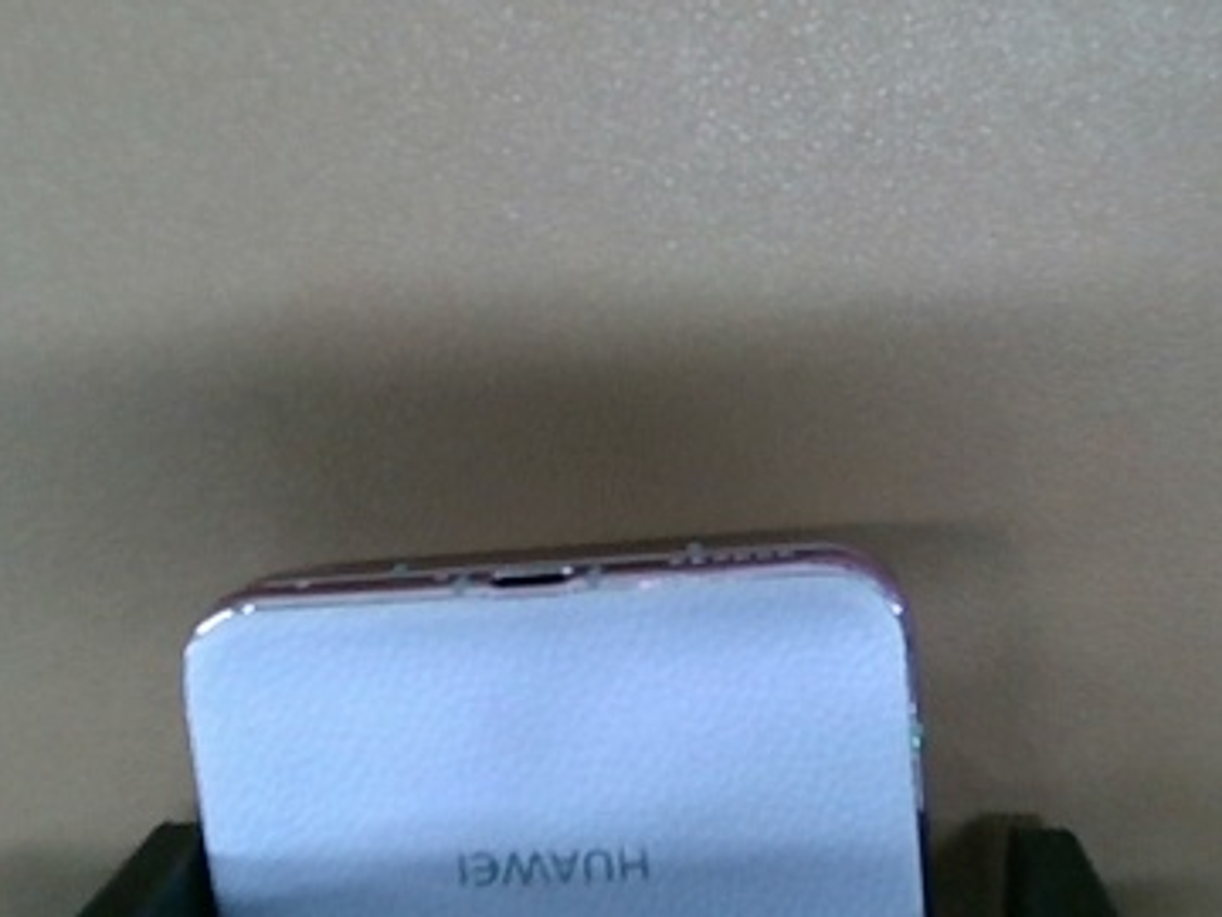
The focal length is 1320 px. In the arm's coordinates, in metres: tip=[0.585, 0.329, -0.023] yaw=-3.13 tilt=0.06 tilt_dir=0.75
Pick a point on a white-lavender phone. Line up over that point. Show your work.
White-lavender phone: at (561, 823)
Where the gripper would land: (620, 858)
Offset right in the image ≈ -0.002 m
Offset up in the image ≈ 0.022 m
Image right, in the arm's axes = (cos(yaw), sin(yaw)) = (cos(-3.13), sin(-3.13)) = (-1.000, -0.012)
Image up, in the arm's axes = (-sin(yaw), cos(yaw)) = (0.012, -1.000)
Move = offset right * image right + offset up * image up = -0.002 * (-1.000, -0.012) + 0.022 * (0.012, -1.000) = (0.002, -0.022) m
Target = tip + move = (0.585, 0.329) + (0.002, -0.022) = (0.587, 0.307) m
Length of the move = sqrt(0.002^2 + (-0.022)^2) = 0.022 m
Lined up already (within 0.02 m)? 0.022 >= 0.02, so no
